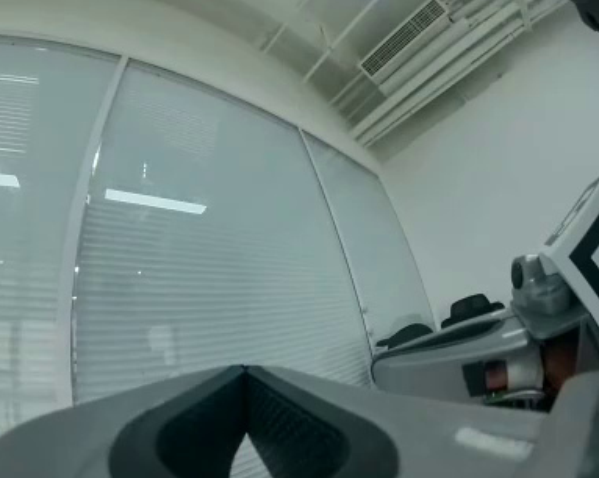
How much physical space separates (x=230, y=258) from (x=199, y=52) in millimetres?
1318

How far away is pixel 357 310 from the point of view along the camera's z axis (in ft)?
3.288

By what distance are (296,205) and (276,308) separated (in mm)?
479

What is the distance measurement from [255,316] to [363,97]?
96.60 inches

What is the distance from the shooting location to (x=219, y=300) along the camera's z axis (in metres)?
0.581

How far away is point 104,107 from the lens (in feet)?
1.804

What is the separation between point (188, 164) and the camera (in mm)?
705

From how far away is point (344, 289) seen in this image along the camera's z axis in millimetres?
1000

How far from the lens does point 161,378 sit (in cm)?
39.7

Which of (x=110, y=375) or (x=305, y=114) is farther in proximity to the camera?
(x=305, y=114)

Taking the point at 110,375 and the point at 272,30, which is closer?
the point at 110,375

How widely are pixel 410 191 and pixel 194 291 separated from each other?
2.147m

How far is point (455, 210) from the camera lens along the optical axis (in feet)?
6.270

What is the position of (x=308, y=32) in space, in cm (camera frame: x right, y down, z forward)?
(16.1, -168.3, 161.3)

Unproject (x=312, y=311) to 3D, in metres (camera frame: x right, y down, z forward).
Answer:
(0.048, 0.250, 0.804)

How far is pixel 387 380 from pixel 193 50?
1653 millimetres

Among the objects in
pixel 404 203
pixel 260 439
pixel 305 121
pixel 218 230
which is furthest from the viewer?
pixel 404 203

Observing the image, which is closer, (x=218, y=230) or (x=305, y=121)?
(x=218, y=230)

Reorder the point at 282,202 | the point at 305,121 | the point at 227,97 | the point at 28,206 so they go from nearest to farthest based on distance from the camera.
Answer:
the point at 28,206
the point at 282,202
the point at 227,97
the point at 305,121

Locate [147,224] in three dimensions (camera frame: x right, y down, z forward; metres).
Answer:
(-0.387, -0.042, 0.525)

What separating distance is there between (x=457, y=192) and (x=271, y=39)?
2.060 meters

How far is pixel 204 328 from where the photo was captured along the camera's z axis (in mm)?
517

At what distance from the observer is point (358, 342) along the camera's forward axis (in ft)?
3.023
